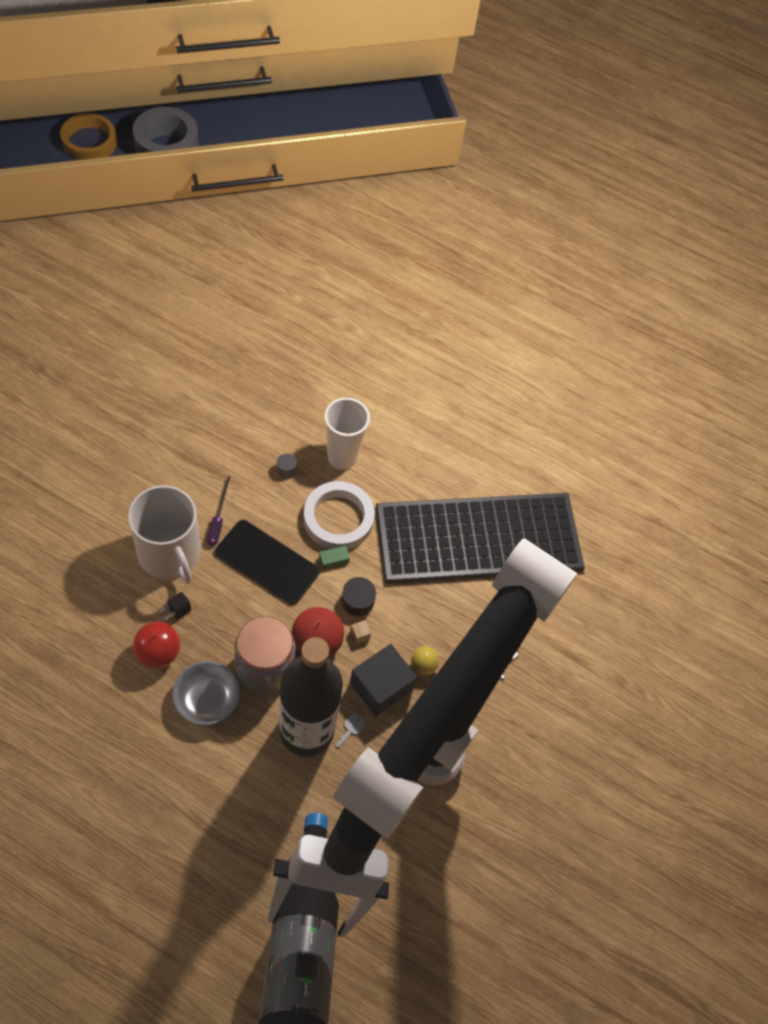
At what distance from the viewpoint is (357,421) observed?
1.637 m

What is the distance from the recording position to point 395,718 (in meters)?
1.501

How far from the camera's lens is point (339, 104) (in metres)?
2.028

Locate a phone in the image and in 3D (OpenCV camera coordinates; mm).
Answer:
[267,561], at (-170, 72, 1585)

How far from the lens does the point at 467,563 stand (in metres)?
1.606

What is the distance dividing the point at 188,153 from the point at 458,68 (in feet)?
2.099

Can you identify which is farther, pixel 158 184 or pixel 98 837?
pixel 158 184

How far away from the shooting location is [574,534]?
1.649 m

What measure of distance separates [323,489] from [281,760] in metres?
0.409

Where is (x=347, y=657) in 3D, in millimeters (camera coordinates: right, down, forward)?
(-52, 206, 1536)

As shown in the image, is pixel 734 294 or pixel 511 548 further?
pixel 734 294

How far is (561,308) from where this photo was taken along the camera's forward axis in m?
1.873

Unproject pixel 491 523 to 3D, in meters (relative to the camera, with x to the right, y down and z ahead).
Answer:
(0.162, 0.017, 1.641)

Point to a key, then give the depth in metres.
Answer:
(352,727), 1.486 metres

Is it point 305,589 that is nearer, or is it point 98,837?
point 98,837

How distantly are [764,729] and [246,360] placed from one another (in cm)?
96.7

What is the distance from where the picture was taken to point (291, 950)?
1213 mm

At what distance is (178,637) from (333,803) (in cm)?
30.6

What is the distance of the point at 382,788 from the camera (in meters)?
1.056
